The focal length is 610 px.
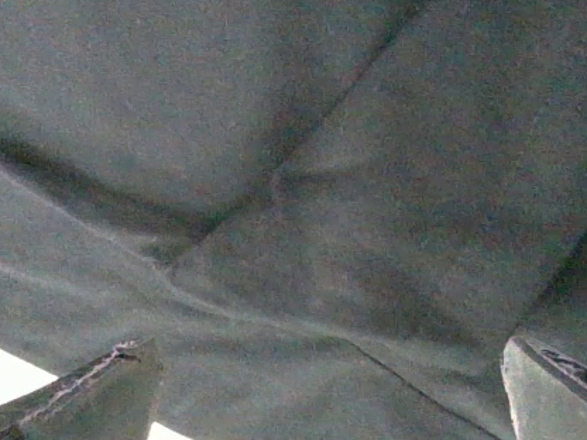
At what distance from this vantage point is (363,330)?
18.5cm

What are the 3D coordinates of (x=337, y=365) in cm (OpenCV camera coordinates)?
(1.5, 4.8, 19.8)

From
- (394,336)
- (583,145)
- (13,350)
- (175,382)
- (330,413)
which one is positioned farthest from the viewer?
(13,350)

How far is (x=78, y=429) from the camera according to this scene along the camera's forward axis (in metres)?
0.102

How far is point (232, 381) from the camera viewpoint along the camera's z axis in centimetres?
23.2

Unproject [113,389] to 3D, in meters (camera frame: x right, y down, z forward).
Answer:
(-0.035, 0.033, 0.118)

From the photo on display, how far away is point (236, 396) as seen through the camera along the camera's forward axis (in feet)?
0.772

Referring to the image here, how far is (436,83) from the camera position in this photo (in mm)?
141

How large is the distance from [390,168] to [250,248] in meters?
0.059

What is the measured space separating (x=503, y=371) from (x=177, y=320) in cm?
12.8

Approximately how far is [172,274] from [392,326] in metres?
0.085

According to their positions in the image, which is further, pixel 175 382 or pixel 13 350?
pixel 13 350

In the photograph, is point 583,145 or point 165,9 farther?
point 165,9

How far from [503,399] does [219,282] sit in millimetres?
100

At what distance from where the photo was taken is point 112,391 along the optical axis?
0.117 meters

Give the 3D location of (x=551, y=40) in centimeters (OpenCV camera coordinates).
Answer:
(5.3, -3.7, 12.4)

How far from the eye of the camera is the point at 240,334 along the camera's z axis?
21.8 cm

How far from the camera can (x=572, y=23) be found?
0.121 metres

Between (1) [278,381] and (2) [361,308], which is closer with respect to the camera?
(2) [361,308]

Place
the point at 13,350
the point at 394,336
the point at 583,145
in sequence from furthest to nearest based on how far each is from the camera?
the point at 13,350
the point at 394,336
the point at 583,145

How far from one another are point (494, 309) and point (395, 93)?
0.062 metres

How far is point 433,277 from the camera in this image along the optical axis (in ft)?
0.536

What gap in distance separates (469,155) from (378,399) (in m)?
0.090
